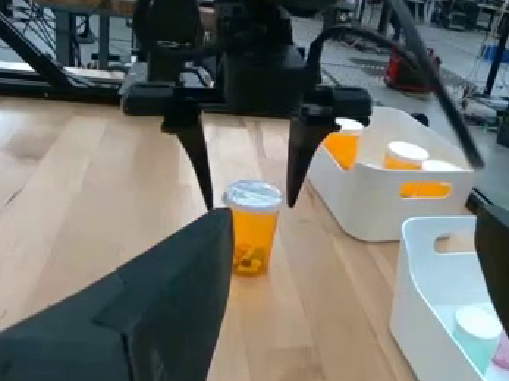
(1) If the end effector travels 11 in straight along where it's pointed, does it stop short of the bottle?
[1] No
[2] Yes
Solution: [1]
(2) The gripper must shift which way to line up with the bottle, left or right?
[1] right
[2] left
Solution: [2]
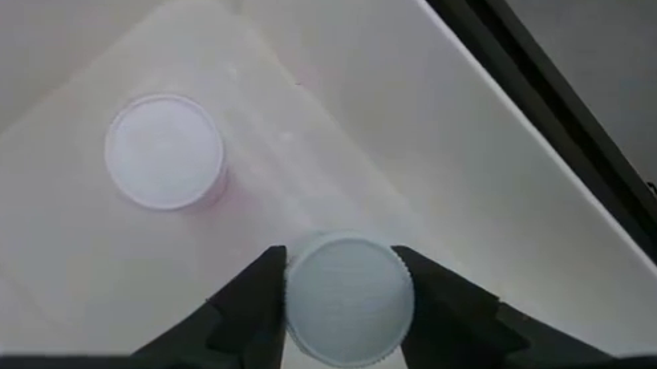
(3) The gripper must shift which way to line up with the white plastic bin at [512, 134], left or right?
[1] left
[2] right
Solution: [2]
